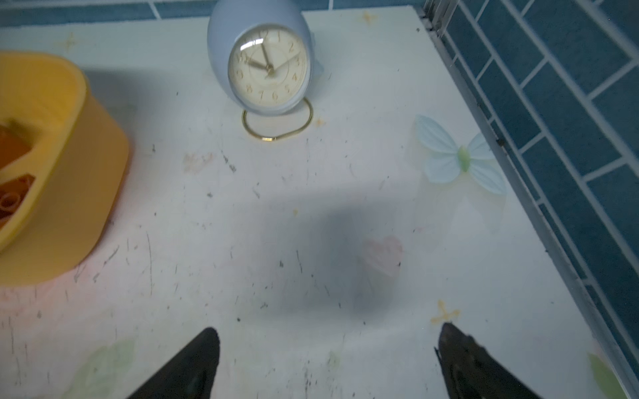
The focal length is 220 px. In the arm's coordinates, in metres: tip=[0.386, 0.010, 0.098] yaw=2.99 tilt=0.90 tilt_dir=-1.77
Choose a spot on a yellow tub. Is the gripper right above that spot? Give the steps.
Yellow tub: at (69, 172)
Spot straight below the gripper: (316, 326)
Gap right in the image ≈ -0.169 m
Gap up in the image ≈ 0.086 m
Image right, in the arm's axes = (cos(yaw), sin(yaw)) = (cos(2.99), sin(2.99)) = (-0.989, 0.151)
Image up, in the arm's axes = (-sin(yaw), cos(yaw)) = (-0.151, -0.989)
Move = gap right × image right + gap up × image up = -0.169 × (-0.989, 0.151) + 0.086 × (-0.151, -0.989) = (0.154, -0.111) m
Target = tip + move = (0.386, 0.010) + (0.154, -0.111) = (0.540, -0.101) m
Distance to move = √(0.154² + (-0.111)²) = 0.190 m
Lined up (within 0.02 m)? 0.190 ≥ 0.02, so no
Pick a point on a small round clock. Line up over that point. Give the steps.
Small round clock: at (268, 65)
Spot straight below the gripper: (316, 326)
Gap right in the image ≈ -0.046 m
Gap up in the image ≈ 0.182 m
Image right, in the arm's axes = (cos(yaw), sin(yaw)) = (cos(2.99), sin(2.99)) = (-0.989, 0.151)
Image up, in the arm's axes = (-sin(yaw), cos(yaw)) = (-0.151, -0.989)
Move = gap right × image right + gap up × image up = -0.046 × (-0.989, 0.151) + 0.182 × (-0.151, -0.989) = (0.018, -0.187) m
Target = tip + move = (0.386, 0.010) + (0.018, -0.187) = (0.404, -0.177) m
Distance to move = √(0.018² + (-0.187)²) = 0.188 m
Lined up before moving (within 0.02 m)? 0.188 ≥ 0.02, so no
